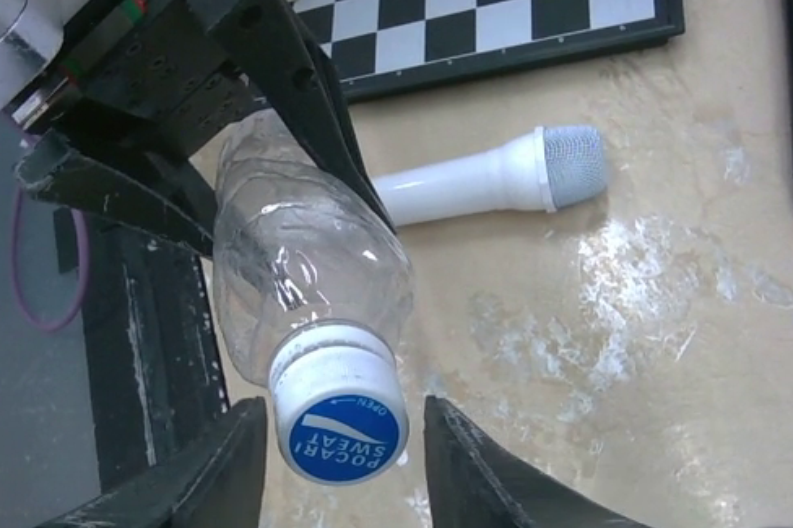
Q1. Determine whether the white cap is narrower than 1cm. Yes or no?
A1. no

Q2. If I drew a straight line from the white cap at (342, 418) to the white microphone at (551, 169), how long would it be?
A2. 26.5cm

